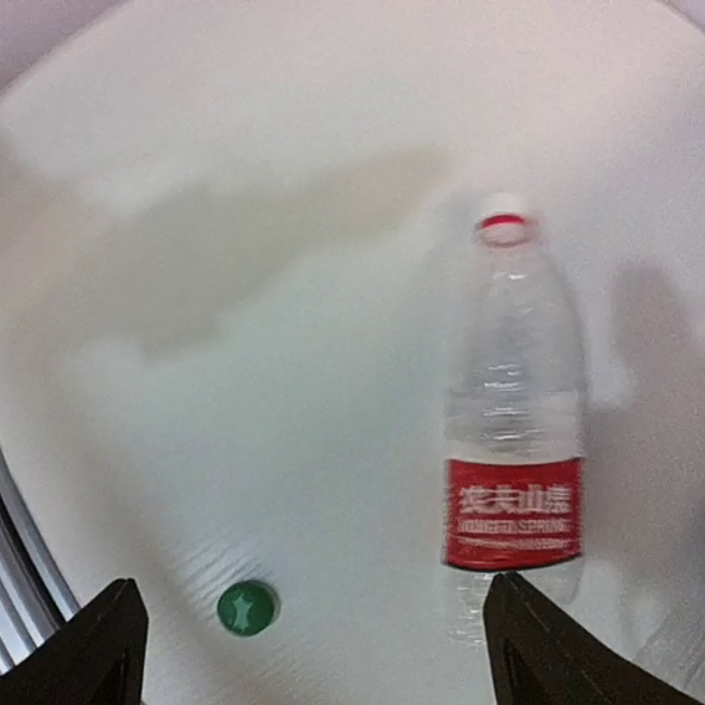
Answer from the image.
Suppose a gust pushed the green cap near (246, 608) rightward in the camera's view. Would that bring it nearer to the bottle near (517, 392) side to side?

yes

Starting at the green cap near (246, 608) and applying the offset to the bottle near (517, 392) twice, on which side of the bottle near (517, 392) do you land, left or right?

right

